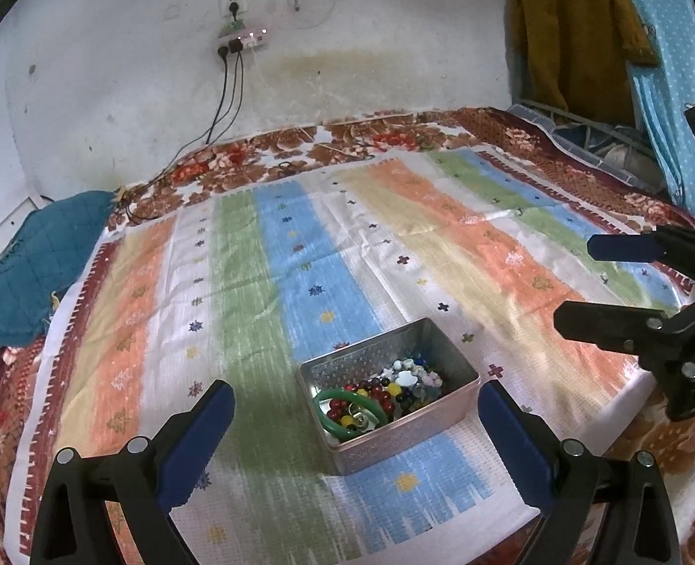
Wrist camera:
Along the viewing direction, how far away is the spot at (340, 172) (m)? Estimated at 0.789 m.
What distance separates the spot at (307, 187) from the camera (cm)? I'd estimate 71.9 cm.
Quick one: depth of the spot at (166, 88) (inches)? Its depth is about 28.5 in.
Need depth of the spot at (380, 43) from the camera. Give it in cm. Looks like 85.5 cm.
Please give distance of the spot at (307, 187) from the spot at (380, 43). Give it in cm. About 69.9 cm.
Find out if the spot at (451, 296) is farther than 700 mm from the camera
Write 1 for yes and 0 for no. 0
